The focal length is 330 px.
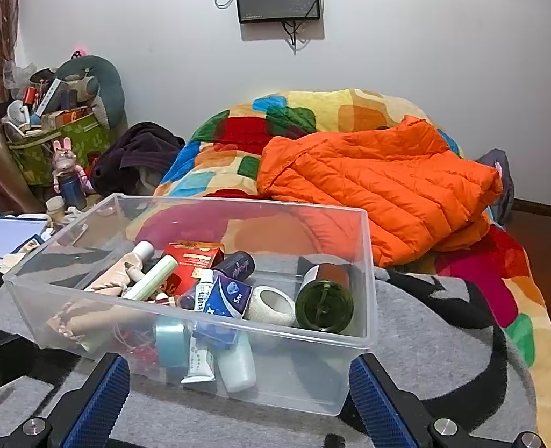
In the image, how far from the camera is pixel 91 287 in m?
0.270

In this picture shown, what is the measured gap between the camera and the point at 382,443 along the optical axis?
7.7 centimetres

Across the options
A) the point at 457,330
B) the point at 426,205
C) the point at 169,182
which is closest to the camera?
the point at 457,330

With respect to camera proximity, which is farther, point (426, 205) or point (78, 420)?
point (426, 205)

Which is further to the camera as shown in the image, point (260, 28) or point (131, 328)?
point (260, 28)

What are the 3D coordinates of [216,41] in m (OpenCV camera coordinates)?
(-0.278, -0.986, 1.569)

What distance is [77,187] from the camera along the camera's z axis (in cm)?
107.2

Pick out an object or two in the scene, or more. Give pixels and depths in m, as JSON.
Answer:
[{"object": "tape roll", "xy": [270, 306], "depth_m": 0.240}, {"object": "orange jacket", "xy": [383, 185], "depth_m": 0.538}, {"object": "blue roll", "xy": [171, 339], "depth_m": 0.173}, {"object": "green bottle", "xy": [323, 304], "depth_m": 0.218}]

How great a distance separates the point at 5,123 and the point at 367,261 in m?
2.170

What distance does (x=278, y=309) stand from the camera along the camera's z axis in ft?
0.776

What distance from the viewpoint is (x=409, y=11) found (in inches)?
52.47

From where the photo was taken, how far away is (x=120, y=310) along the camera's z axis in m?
0.171

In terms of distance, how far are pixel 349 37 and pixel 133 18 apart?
1170 millimetres

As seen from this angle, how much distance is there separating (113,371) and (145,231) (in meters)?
0.264

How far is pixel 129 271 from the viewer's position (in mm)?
288

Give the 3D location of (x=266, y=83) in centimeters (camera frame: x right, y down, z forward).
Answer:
(-2.9, -75.5, 167.3)

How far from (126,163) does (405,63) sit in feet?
4.643

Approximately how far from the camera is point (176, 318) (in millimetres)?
162
